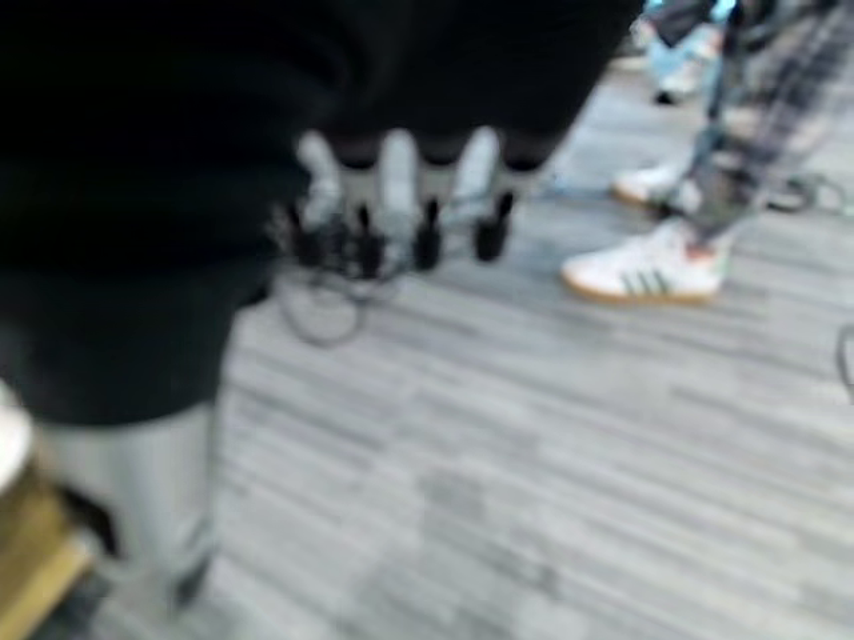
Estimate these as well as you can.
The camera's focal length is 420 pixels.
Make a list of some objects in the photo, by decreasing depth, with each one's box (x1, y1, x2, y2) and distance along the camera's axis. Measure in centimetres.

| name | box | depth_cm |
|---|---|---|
| white sneaker | [611, 163, 702, 213] | 108.8 |
| black cable | [817, 175, 854, 220] | 107.9 |
| white sneaker | [562, 219, 733, 304] | 83.0 |
| yellow wooden object | [0, 459, 91, 640] | 45.6 |

